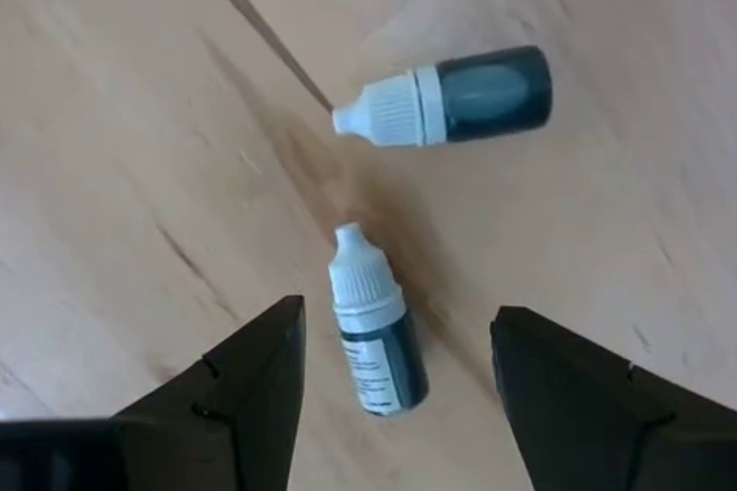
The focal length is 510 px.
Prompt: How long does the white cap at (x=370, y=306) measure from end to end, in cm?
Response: Around 2.7 centimeters, longest side.

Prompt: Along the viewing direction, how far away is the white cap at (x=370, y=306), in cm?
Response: The white cap at (x=370, y=306) sits about 12.2 centimeters away.

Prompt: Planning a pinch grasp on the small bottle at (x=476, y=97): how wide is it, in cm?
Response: My estimate is 1.7 centimeters.

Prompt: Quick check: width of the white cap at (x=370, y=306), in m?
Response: Maybe 0.015 meters.

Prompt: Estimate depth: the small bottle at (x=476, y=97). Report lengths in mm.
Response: 109 millimeters or so.

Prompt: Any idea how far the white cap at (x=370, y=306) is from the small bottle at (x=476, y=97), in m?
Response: Straight line: 0.054 meters.

